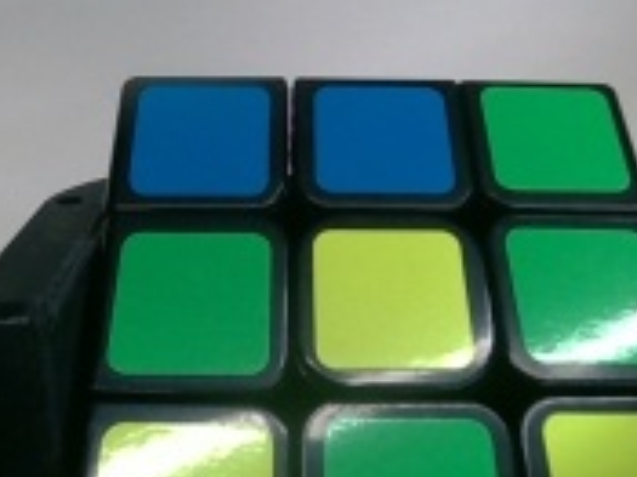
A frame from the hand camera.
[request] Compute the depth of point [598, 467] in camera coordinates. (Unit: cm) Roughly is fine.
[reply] 7 centimeters
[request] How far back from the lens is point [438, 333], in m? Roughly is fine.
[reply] 0.08 meters
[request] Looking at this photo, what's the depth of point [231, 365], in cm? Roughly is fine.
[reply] 8 centimeters
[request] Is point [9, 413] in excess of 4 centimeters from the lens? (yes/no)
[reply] yes
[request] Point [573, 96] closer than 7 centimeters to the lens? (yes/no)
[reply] no
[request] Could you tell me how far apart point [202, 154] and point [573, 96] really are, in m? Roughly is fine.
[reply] 0.05 meters
